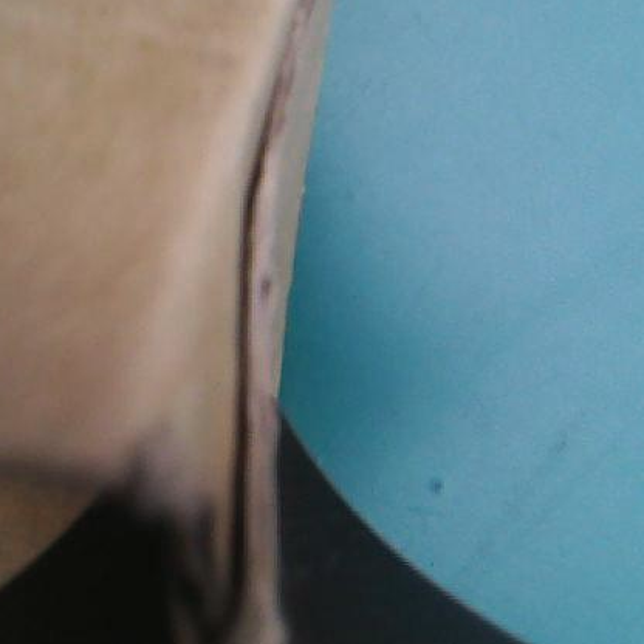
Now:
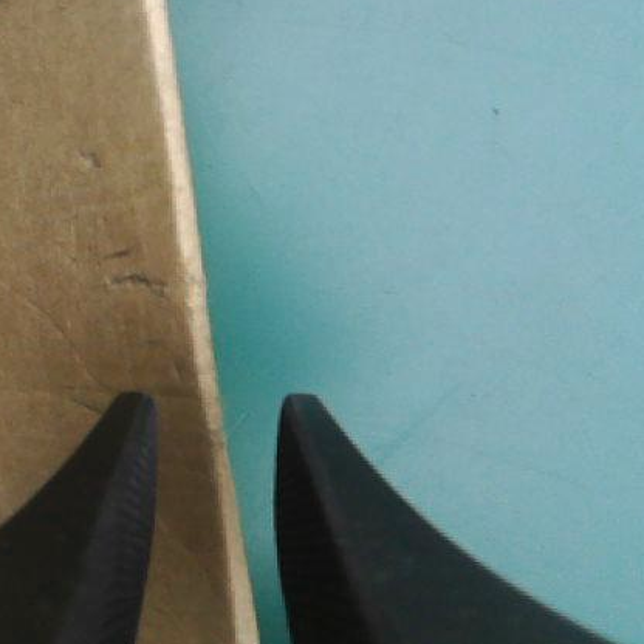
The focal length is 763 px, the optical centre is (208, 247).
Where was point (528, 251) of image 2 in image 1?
out of view
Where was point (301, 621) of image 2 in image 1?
on the gripper
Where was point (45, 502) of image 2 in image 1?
on the gripper
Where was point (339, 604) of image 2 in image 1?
on the gripper
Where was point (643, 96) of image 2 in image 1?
out of view
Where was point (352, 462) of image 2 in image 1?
on the gripper
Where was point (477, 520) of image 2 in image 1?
out of view
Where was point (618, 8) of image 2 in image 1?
out of view
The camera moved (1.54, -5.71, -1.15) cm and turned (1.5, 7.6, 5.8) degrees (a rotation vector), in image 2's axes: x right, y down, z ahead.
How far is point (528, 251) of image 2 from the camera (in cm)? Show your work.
Match in image 1: out of view, so can't triangulate
Depth by eye ≈ 24.5 cm
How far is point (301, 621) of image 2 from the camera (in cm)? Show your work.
Match in image 1: it moves with the camera, so can't triangulate
Depth by eye ≈ 9.8 cm
